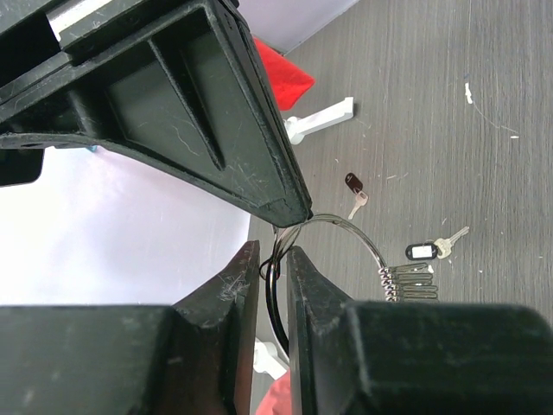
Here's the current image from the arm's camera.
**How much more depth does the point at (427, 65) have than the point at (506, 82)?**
about 10.1cm

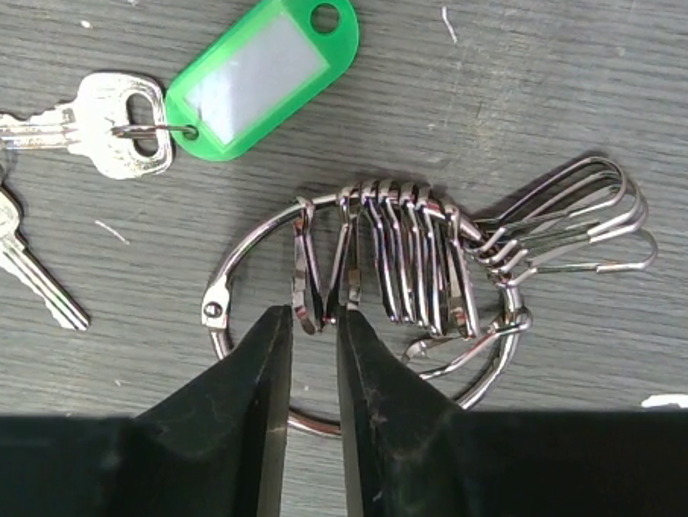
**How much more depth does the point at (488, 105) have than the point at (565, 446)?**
about 9.9cm

